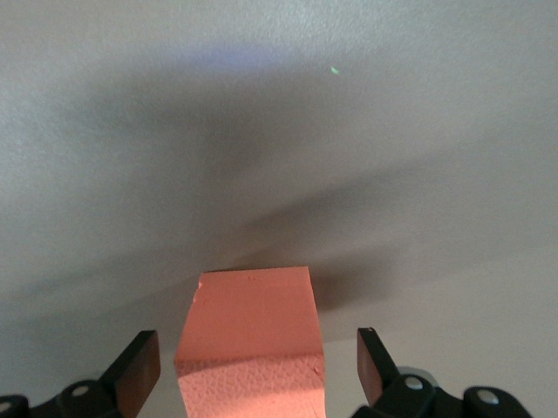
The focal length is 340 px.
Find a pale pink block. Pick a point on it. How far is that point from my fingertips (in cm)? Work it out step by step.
Where the fingertips would meet: pixel (258, 333), depth ≈ 16.4 cm
Pale pink block: pixel (248, 361), depth ≈ 12.7 cm
Ahead = object depth - fingertip depth = 12.7 - 16.4 = -3.7 cm
Right of the fingertips ≈ -0.1 cm
Down from the fingertips ≈ -0.2 cm
Straight-line distance = √(ahead² + right² + down²) = √((-3.7)² + (-0.1)² + (-0.2)²) = 3.7 cm
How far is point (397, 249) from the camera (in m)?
0.18
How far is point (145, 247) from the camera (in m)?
0.18
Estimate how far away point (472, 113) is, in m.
0.15
